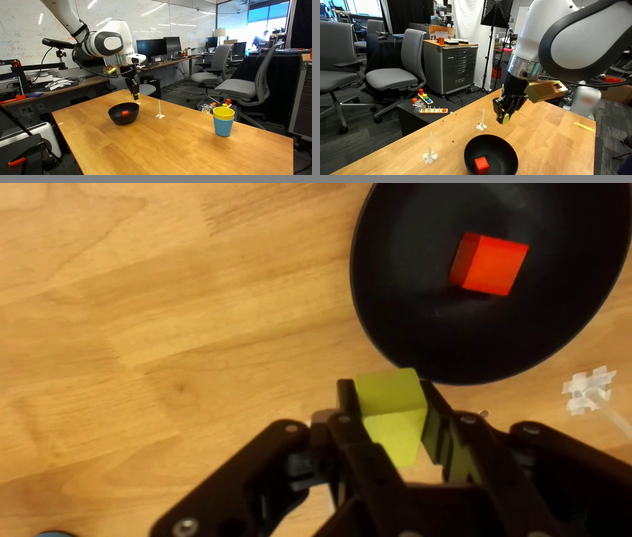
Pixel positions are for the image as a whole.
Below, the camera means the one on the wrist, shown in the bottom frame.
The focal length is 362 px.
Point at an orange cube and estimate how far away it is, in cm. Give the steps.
Pixel: (490, 264)
Edges: (481, 292), (494, 238)
Apparent span = sqrt((494 - 481)^2 + (292 - 238)^2) = 56 px
True span: about 3.7 cm
Distance = focal length * true span / apparent span = 362 * 3.7 / 56 = 23.9 cm
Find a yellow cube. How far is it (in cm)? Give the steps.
Pixel: (393, 416)
Edges: (386, 371), (406, 466)
Apparent span = sqrt((406 - 386)^2 + (466 - 371)^2) = 97 px
True span: about 4.3 cm
Distance = focal length * true span / apparent span = 362 * 4.3 / 97 = 16.0 cm
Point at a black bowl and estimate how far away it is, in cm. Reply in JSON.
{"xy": [494, 330], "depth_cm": 28.2}
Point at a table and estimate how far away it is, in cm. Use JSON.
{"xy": [148, 380], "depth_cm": 31.6}
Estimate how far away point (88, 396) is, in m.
0.32
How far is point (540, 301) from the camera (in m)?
0.26
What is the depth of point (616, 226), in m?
0.22
